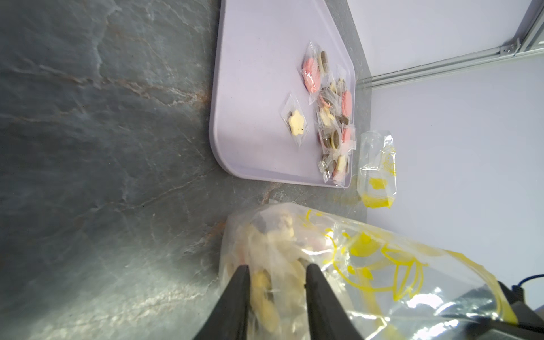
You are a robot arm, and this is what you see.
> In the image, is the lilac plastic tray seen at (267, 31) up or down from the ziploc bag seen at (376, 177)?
up
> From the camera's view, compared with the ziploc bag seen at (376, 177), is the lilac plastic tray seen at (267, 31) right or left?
left
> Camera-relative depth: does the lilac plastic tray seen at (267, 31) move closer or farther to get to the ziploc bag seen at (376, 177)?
farther
